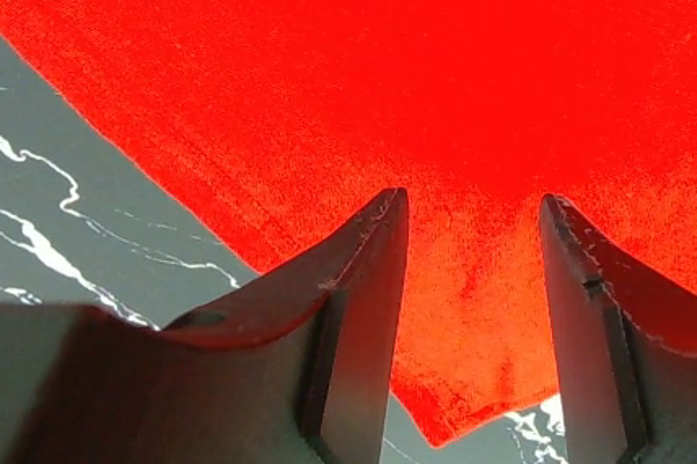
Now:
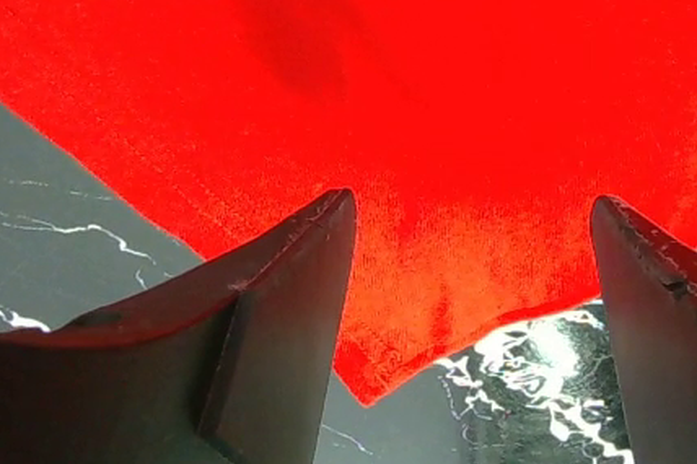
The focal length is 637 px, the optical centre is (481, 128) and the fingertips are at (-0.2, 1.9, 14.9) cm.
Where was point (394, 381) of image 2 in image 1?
[462, 428]
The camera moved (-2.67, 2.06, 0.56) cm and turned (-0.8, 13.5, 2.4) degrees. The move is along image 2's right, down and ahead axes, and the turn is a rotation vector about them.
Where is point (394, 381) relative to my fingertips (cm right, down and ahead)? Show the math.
Match in image 1: (462, 428)
Lens distortion: small
Corrected for the turn = (462, 428) rotated by (0.8, -13.5, -2.4) degrees = (322, 431)
Disparity in x = 322 - 394 = -72 px
Pixels from centre = 322 - 481 = -159 px
Depth = (focal length * move right - pixels from centre * move ahead) / disparity = (637 * (-2.67) - (-159) * 0.56) / (-72) = (-1700.79 - (-89.04)) / (-72) = -1611.75 / (-72) = 22.4 cm
Right of the camera = (x - centre x) * depth / focal length = (394 - 481) * 22.4 / 637 = -3.1 cm
Down from the camera = (y - centre y) * depth / focal length = (381 - 128) * 22.4 / 637 = 8.9 cm
Offset = (right, down, depth) - fingertips = (-3.1, 8.9, 22.4) - (-0.2, 1.9, 14.9) = (-2.9, 7.0, 7.5) cm
Between the fingers? no
